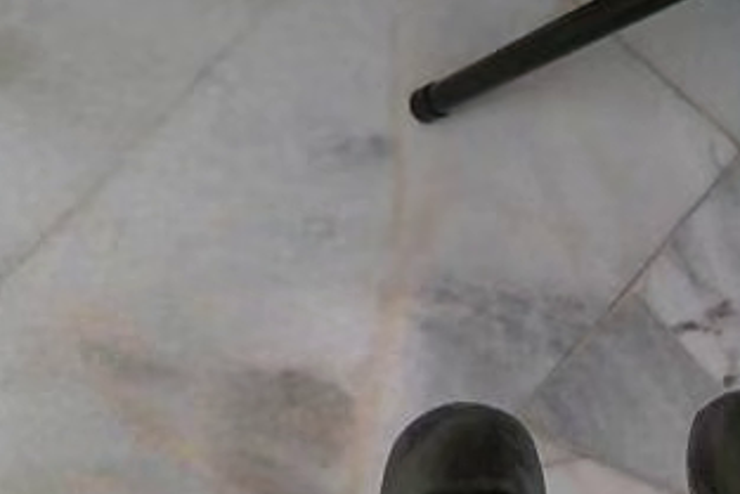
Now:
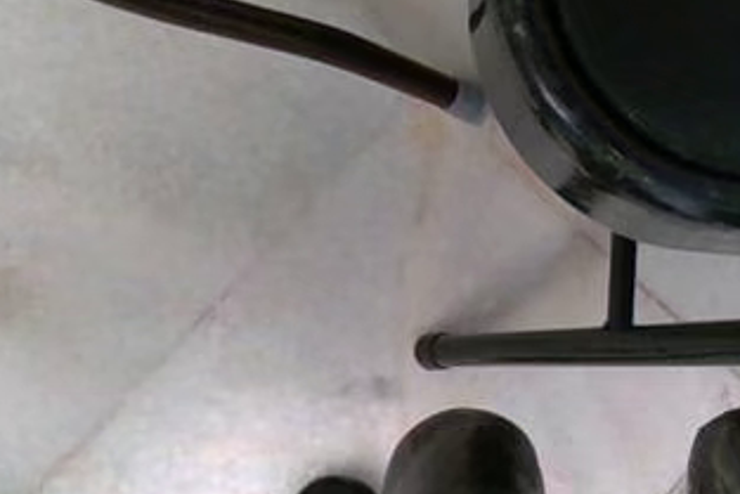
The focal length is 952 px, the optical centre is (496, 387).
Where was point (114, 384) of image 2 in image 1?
[114, 141]
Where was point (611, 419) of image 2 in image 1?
[601, 178]
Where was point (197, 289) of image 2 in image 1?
[194, 48]
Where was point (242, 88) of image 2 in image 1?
out of view
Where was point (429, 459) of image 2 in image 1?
on the gripper
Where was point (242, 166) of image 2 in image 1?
out of view
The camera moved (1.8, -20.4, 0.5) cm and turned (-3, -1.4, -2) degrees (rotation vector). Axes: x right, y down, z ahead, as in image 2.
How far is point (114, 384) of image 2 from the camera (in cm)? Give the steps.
In image 1: (114, 141)
Lens distortion: small
Corrected for the turn = (114, 141) rotated by (3, 1.4, 2) degrees = (145, 77)
Parallax in y = 77 − 384 = -307 px
Pixels from centre = 77 − 387 = -310 px
Depth = (focal length × move down − pixels from centre × move ahead) / parallax = (952 × (-20.4) − (-310) × 0.5) / (-307) = (-19420.8 − (-155)) / (-307) = -19265.8 / (-307) = 62.8 cm
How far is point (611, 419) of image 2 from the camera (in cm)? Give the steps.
In image 1: (601, 178)
Lens distortion: small
Corrected for the turn = (601, 178) rotated by (3, 1.4, 2) degrees = (634, 129)
Parallax in y = 129 − 419 = -290 px
Pixels from centre = 129 − 387 = -258 px
Depth = (focal length × move down − pixels from centre × move ahead) / parallax = (952 × (-20.4) − (-258) × 0.5) / (-290) = (-19420.8 − (-129)) / (-290) = -19291.8 / (-290) = 66.5 cm
